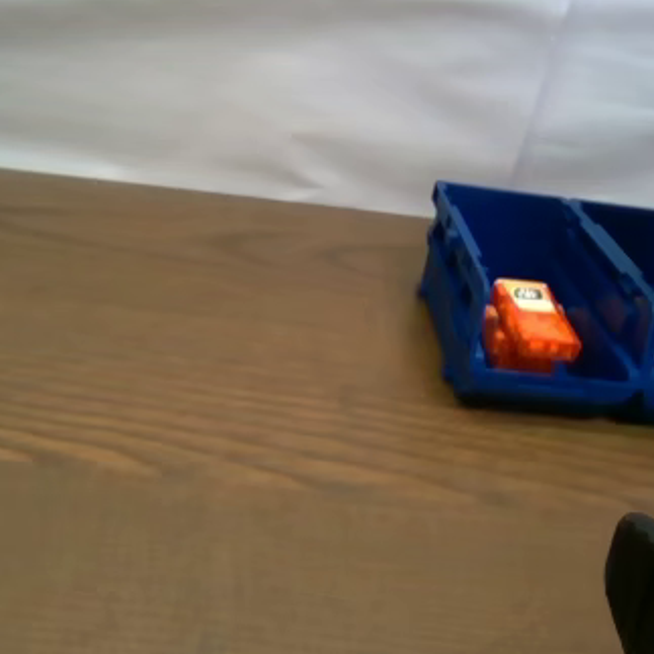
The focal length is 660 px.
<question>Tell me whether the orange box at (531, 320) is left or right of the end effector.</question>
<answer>Right</answer>
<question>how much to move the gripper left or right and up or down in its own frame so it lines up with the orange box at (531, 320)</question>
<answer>5.3 inches to the right, 4.3 inches down</answer>
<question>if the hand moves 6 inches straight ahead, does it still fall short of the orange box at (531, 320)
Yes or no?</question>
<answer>Yes</answer>
